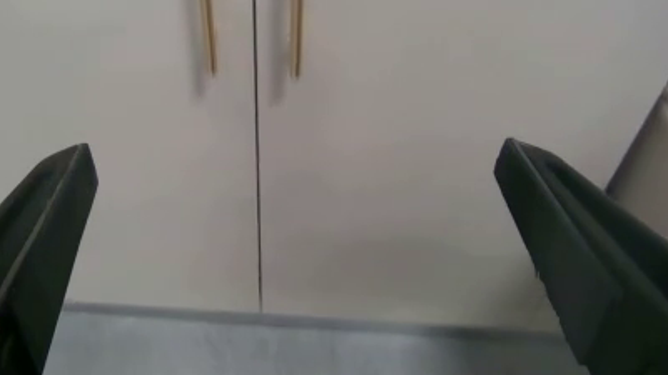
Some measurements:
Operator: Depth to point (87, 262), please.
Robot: 739mm
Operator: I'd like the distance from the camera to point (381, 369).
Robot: 909mm
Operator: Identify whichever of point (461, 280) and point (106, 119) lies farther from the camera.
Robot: point (461, 280)
